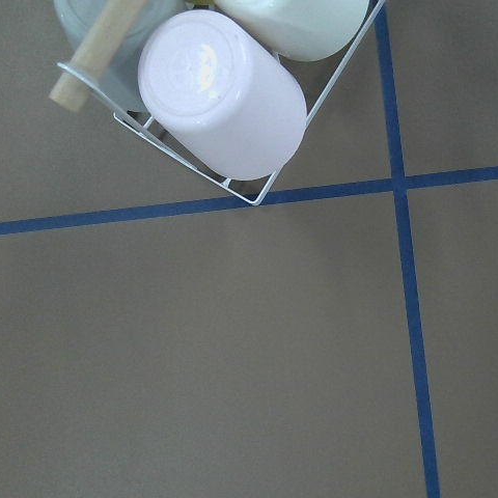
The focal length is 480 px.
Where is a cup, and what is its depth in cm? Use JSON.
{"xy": [215, 88], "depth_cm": 22.1}
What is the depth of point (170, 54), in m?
0.226
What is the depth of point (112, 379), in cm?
38.7
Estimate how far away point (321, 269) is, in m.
0.376
